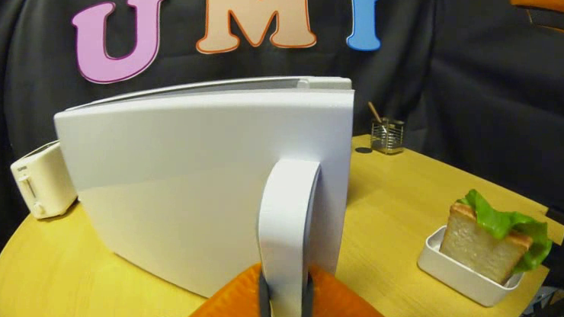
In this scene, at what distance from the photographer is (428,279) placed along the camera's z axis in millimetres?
230

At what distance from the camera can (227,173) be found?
12.2cm

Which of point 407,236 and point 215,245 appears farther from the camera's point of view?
point 407,236

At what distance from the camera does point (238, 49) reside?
581 mm

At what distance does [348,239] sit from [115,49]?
0.719m

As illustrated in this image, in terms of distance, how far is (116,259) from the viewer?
0.258 m

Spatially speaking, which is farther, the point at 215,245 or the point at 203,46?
the point at 203,46

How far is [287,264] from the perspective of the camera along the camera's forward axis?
97 millimetres

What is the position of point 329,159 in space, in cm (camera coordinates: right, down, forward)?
(2.1, 0.1, 10.5)

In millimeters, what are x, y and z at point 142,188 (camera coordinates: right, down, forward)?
(-97, 23, 149)

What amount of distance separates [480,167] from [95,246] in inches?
49.70

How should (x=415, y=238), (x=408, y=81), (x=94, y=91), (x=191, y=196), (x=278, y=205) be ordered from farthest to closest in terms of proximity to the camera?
(x=408, y=81) > (x=94, y=91) > (x=415, y=238) > (x=191, y=196) > (x=278, y=205)

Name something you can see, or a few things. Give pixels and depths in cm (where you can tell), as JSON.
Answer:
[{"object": "sandwich", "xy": [488, 238]}, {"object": "small white tray", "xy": [457, 274], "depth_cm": 19.3}, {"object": "white toaster-like box", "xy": [42, 180]}, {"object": "glass jar", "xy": [387, 136]}, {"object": "table", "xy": [408, 194], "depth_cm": 43.5}]

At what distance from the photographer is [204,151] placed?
12.0 cm

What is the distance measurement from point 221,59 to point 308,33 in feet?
0.867

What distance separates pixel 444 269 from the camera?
210mm

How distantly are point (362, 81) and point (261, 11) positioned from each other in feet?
1.336

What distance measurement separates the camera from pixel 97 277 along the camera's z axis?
0.215 metres
